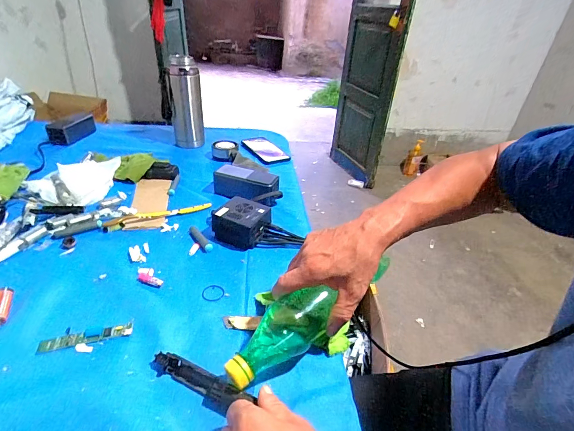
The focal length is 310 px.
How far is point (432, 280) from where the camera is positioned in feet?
4.418

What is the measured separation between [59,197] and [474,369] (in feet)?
2.384

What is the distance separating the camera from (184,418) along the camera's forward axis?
0.979 ft

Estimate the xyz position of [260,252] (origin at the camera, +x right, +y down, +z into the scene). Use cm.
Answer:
(-4.3, 6.1, 51.3)

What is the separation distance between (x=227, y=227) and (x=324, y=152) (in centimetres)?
195.2

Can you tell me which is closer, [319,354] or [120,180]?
[319,354]

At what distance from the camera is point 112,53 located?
1.807 m

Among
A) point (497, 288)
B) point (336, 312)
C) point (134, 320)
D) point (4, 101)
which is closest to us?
point (336, 312)

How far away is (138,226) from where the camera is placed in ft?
1.763

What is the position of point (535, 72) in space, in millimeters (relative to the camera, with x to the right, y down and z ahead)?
(1563, -896, 1971)

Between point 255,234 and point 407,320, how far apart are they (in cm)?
91.0

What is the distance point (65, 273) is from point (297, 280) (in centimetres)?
34.0

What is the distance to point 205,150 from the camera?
2.720ft

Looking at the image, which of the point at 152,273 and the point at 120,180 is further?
the point at 120,180

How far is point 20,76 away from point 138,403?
1.772 metres

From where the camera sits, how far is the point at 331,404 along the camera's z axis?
1.056 ft

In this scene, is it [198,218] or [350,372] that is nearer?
[198,218]

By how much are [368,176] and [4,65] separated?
6.267ft

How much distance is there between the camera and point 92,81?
1.767 metres

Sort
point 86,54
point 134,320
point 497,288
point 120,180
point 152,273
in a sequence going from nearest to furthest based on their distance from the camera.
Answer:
point 134,320 → point 152,273 → point 120,180 → point 497,288 → point 86,54

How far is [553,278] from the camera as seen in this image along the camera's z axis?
1365 millimetres

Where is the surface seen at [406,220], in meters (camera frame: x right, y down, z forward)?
(0.135, 0.005, 0.355)

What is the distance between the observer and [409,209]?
0.360 metres
